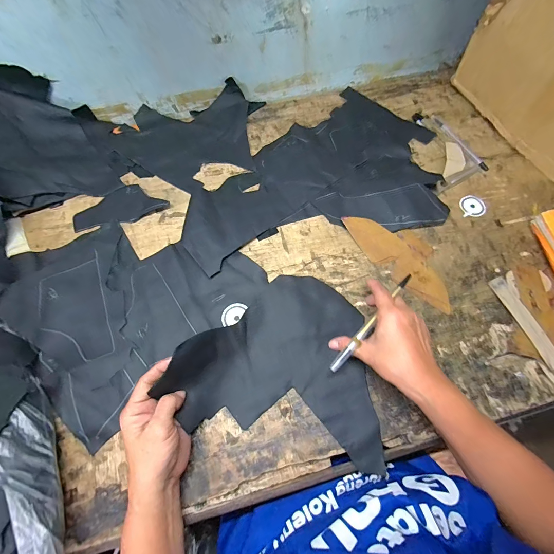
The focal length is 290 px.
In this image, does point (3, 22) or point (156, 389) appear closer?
point (156, 389)

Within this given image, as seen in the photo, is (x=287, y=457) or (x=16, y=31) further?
(x=16, y=31)

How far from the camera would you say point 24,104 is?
0.47 m

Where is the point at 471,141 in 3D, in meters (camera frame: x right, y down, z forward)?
(0.352, -0.246, 0.522)

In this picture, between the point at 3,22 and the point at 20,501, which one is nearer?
the point at 20,501

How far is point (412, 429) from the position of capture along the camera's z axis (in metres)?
0.34

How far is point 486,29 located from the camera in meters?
0.46

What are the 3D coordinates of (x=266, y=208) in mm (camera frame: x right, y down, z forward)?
(-16, -108, 459)

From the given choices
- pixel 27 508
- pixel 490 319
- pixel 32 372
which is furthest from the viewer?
pixel 490 319

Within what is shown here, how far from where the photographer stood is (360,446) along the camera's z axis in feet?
1.07

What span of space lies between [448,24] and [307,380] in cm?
68.3

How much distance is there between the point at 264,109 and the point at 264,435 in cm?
55.9

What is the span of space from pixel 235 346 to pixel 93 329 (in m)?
0.19

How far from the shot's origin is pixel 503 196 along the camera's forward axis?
1.545 feet

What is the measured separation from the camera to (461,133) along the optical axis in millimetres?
528

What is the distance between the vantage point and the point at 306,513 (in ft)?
0.99

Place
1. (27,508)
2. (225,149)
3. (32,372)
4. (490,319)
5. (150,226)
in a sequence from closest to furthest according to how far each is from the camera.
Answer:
(27,508)
(32,372)
(490,319)
(150,226)
(225,149)

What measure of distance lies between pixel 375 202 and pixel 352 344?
0.793ft

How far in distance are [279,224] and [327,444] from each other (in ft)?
1.00

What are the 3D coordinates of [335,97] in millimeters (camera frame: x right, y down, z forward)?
(115, -353, 568)

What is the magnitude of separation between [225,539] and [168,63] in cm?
71.1

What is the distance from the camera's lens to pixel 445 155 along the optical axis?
49.7cm

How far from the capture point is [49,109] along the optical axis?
0.48 meters
